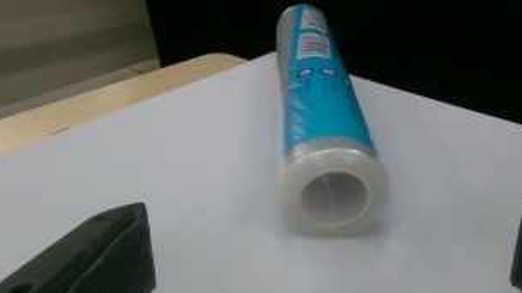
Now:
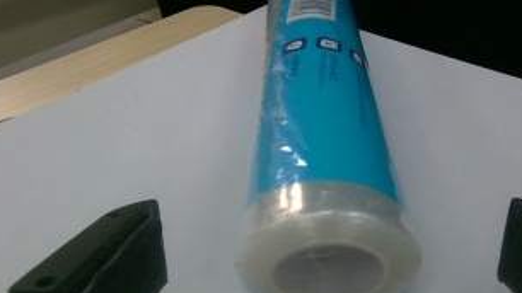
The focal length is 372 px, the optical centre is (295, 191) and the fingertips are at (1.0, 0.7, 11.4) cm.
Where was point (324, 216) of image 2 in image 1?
[332, 152]
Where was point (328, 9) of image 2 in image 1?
[325, 52]
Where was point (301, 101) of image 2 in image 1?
[313, 100]
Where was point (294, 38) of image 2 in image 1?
[304, 67]
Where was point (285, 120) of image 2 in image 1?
[303, 110]
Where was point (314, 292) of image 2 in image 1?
[325, 215]
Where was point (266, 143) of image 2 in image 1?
[291, 124]
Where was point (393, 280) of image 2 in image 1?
[374, 203]
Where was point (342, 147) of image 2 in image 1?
[339, 122]
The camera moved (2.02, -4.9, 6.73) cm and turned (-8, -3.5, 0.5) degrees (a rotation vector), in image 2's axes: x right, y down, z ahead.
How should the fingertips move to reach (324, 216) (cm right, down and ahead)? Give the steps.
Match in image 1: (332, 152)
Lens distortion: small
Without the rotation = (332, 152) rotated by (8, 3.5, -0.5) degrees = (356, 97)
Parallax in y = 97 - 216 = -119 px
Pixels from centre = 97 - 191 = -94 px
Depth = (focal length * move down - pixels from centre * move ahead) / parallax = (372 * (-4.9) - (-94) * 6.73) / (-119) = (-1822.8 - (-632.62)) / (-119) = -1190.18 / (-119) = 10.0 cm
Right of the camera = (x - centre x) * depth / focal length = (324 - 295) * 10.0 / 372 = 0.8 cm
Down from the camera = (y - centre y) * depth / focal length = (216 - 191) * 10.0 / 372 = 0.7 cm
Offset = (right, down, depth) - fingertips = (0.8, 0.7, 10.0) - (1.0, 0.7, 11.4) = (-0.2, 0.0, -1.4) cm
Between the fingers? yes
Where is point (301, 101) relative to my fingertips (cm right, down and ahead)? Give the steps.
Match in image 1: (313, 100)
Lens distortion: small
Without the rotation = (313, 100) rotated by (8, 3.5, -0.5) degrees = (336, 42)
Parallax in y = 42 - 101 = -59 px
Pixels from centre = 42 - 191 = -149 px
Depth = (focal length * move down - pixels from centre * move ahead) / parallax = (372 * (-4.9) - (-149) * 6.73) / (-59) = (-1822.8 - (-1002.77)) / (-59) = -820.03 / (-59) = 13.9 cm
Right of the camera = (x - centre x) * depth / focal length = (301 - 295) * 13.9 / 372 = 0.2 cm
Down from the camera = (y - centre y) * depth / focal length = (101 - 191) * 13.9 / 372 = -3.4 cm
Offset = (right, down, depth) - fingertips = (0.2, -3.4, 13.9) - (1.0, 0.7, 11.4) = (-0.8, -4.1, 2.5) cm
Between the fingers? no
